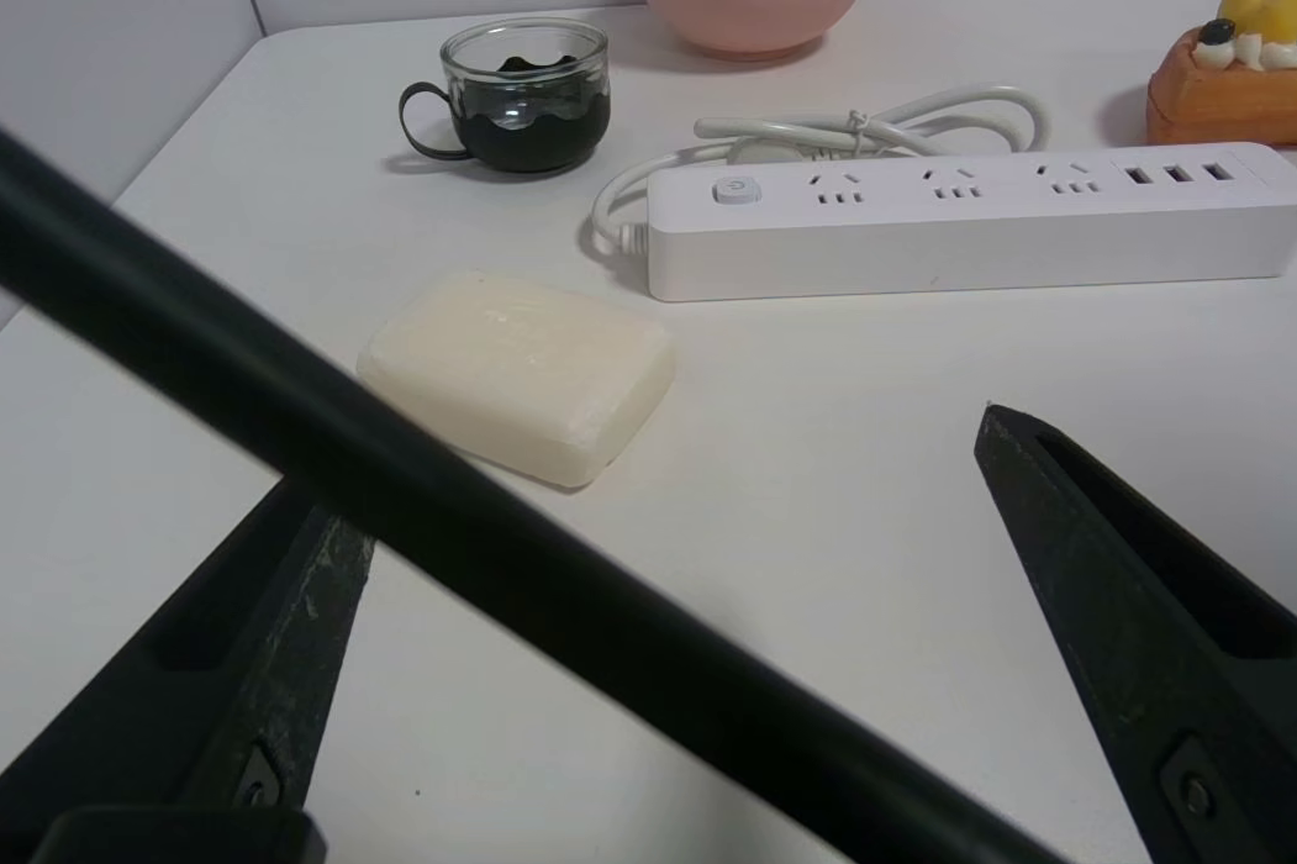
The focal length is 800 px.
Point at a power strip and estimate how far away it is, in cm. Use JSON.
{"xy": [1181, 211], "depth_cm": 27.2}
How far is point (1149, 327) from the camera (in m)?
0.275
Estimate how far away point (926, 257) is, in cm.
28.6
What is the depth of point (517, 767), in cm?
18.0
